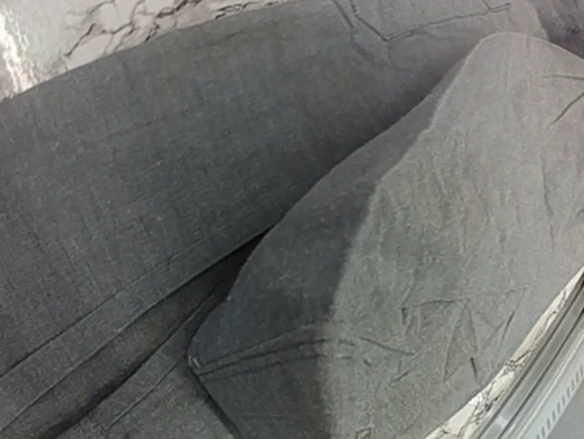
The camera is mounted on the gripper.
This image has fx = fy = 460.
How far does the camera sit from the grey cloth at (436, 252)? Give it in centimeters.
24.0 centimeters
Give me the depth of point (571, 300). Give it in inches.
14.5 inches
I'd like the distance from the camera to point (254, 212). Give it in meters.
0.191 meters
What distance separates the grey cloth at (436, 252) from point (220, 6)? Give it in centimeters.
16.7 centimeters
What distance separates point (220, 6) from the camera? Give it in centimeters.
18.3 centimeters
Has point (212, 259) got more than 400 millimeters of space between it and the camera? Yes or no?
no
